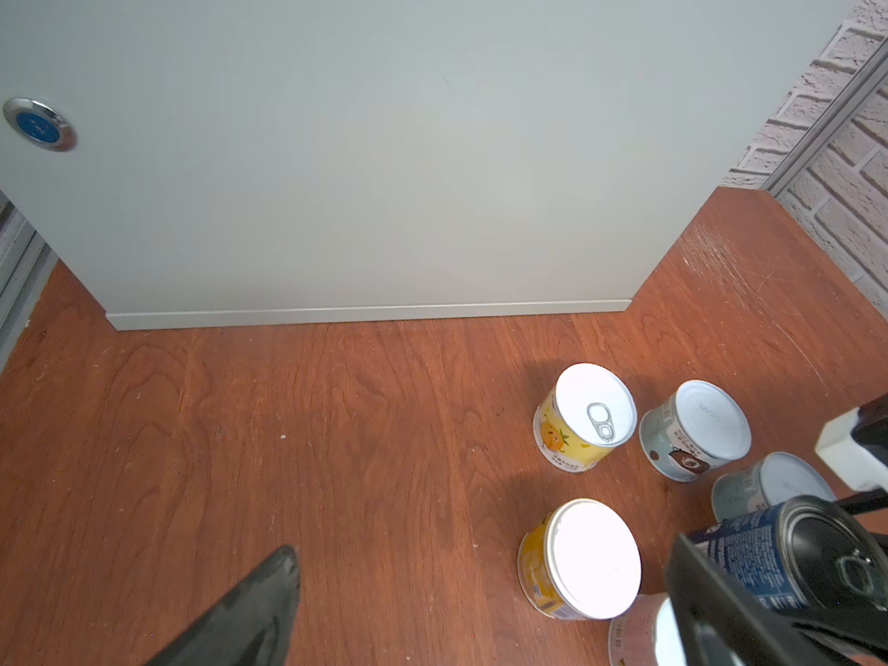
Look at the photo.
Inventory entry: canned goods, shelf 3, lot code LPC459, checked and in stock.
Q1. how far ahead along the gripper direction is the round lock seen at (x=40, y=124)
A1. Roughly 17.4 centimetres.

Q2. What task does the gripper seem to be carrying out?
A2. Picking up or sorting cans

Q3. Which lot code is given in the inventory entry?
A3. LPC459

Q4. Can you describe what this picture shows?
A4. A gripper reaches over a reddish-brown wood-grain surface with several small cans on the right, in front of a plain pale grey panel and beside a white brick-patterned wall.

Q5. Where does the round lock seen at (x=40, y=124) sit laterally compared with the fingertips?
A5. Estimate: 23.7 centimetres left.

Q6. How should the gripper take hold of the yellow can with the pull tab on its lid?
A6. Grip it gently around its sides and keep it upright, without catching the pull tab.

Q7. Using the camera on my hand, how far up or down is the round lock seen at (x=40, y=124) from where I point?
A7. Target offset 9.8 centimetres up.

